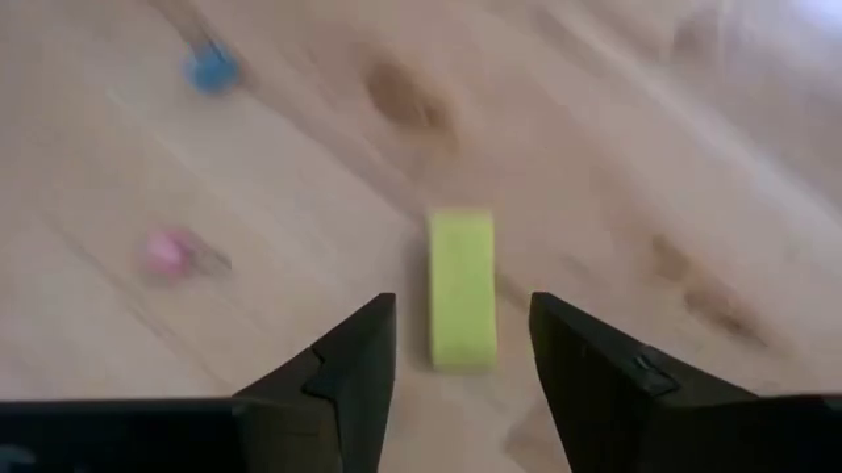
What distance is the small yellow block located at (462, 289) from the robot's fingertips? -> 22 millimetres
